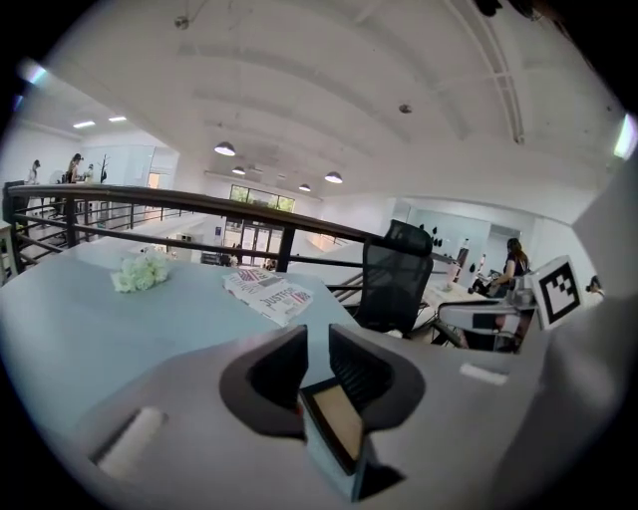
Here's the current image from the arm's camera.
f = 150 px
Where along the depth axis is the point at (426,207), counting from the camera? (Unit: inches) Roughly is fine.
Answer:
165 in, roughly.
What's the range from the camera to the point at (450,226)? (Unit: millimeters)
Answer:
Depth: 3643 mm.
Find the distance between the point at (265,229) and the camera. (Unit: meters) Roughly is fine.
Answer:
Depth: 6.10 m.
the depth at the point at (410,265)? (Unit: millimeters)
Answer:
It's roughly 841 mm from the lens.
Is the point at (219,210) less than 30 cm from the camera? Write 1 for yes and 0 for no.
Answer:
0
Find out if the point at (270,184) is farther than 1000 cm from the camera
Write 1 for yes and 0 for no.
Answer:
0
